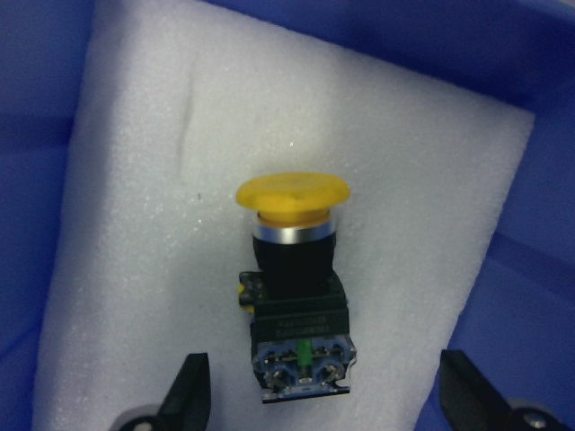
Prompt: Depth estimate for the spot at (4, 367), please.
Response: 146 millimeters

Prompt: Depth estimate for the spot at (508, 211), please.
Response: 171 millimeters

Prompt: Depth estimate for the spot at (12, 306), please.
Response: 143 millimeters

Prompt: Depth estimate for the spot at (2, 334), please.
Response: 141 millimeters

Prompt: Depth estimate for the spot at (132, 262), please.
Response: 164 millimeters

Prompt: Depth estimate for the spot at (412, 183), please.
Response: 170 millimeters

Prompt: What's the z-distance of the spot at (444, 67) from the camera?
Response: 156 millimeters

